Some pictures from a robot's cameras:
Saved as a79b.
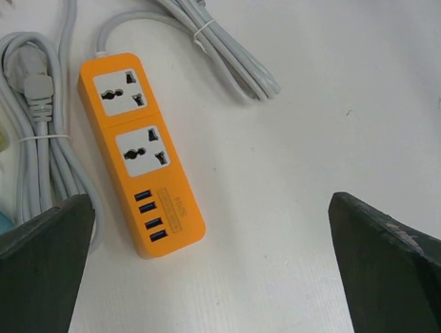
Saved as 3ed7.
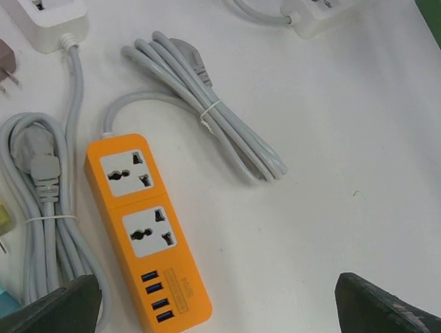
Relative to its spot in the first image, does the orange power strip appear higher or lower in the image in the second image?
lower
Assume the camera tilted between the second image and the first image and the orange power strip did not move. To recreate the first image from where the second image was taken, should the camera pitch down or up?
down
